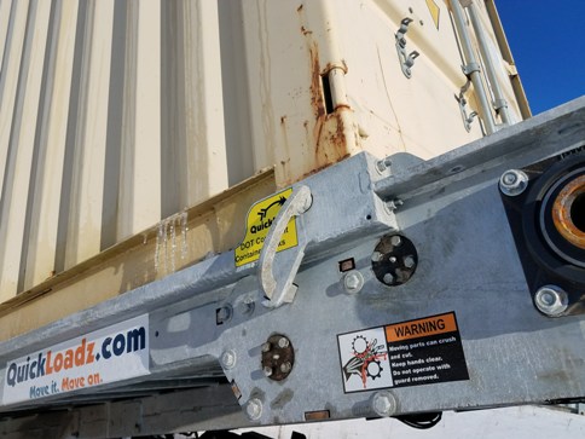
gripper aperture needed for the metal latch at (284, 260)? Use mm.
54 millimetres.
what length is the metal latch at (284, 260)
Use mm.
164 millimetres.
What's the real length of the yellow warning sticker at (262, 227), longest dimension? Use mm.
135 millimetres.
